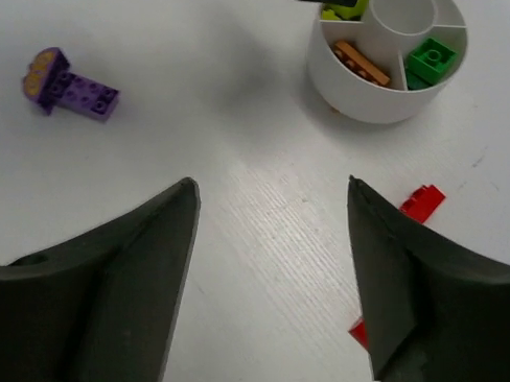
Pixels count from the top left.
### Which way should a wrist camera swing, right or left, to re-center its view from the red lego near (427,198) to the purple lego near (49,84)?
left

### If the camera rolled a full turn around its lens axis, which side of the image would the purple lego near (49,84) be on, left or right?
left

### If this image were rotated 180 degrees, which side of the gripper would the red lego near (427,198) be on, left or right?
left

